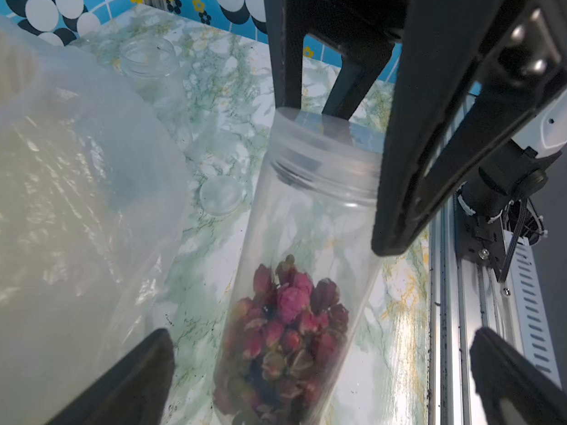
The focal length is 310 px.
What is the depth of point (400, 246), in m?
0.106
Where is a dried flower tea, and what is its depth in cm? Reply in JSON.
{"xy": [285, 341], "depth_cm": 11.9}
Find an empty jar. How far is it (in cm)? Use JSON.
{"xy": [147, 61], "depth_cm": 59.6}
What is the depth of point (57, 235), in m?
0.121
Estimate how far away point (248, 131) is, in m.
0.528
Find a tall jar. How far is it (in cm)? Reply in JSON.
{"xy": [304, 245], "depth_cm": 10.8}
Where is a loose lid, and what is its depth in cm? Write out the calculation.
Position in the image: (221, 196)
Endpoints: (199, 202), (243, 187)
Size in pixels = √((243 − 199)² + (202 − 187)²) = 46 px
Actual size ≈ 6.3 cm
Depth = focal length × actual size ÷ size in pixels = 310 × 6.3 ÷ 46 = 42.5 cm
